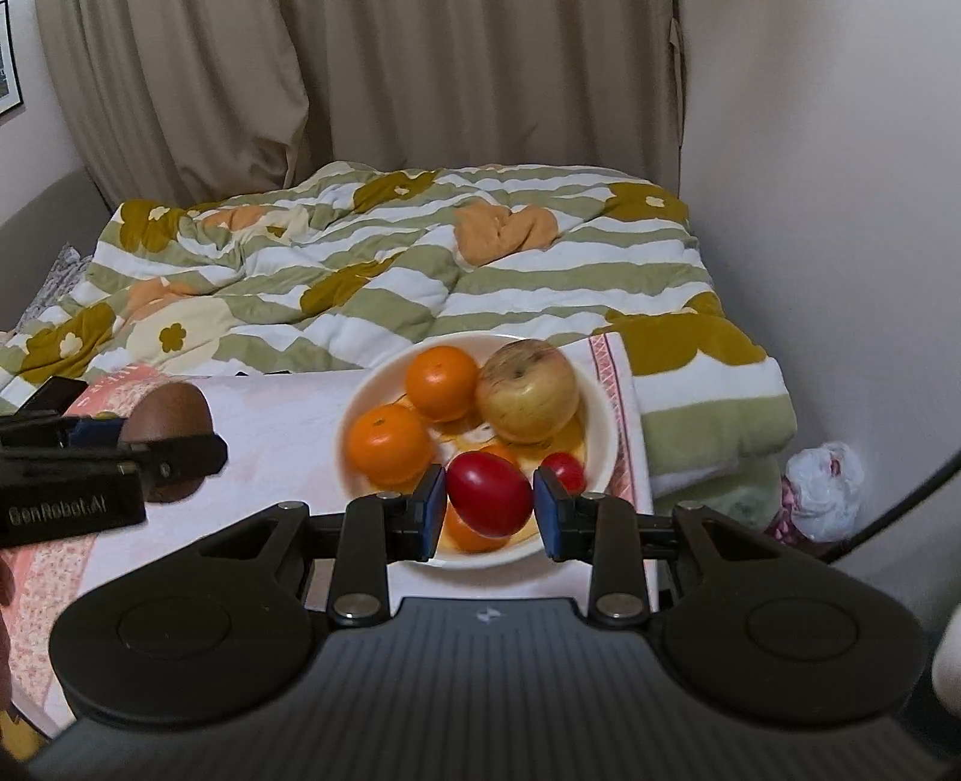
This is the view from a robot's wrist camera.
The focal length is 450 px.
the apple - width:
6.7 cm.
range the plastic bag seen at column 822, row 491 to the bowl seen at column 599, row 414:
49.4 cm.
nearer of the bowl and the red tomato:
The red tomato.
